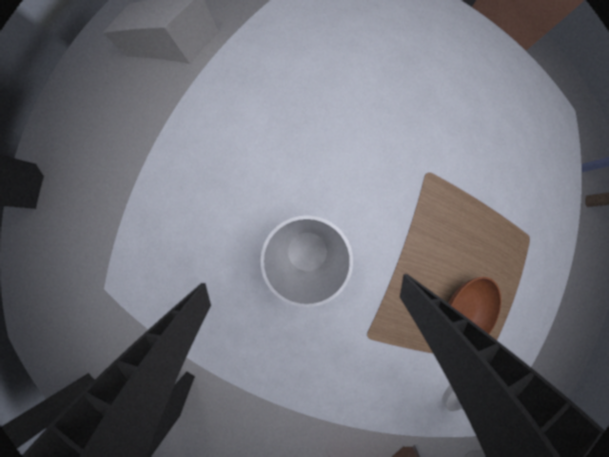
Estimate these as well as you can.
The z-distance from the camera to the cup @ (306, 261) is 309 mm.
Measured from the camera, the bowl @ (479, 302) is 299 mm away.
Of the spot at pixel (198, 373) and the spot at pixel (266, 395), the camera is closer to the spot at pixel (266, 395).
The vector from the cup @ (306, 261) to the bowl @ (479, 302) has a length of 317 mm.
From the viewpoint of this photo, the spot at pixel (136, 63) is 1032 mm away.
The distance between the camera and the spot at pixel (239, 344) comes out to 313 mm.
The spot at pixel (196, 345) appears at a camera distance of 315 mm.
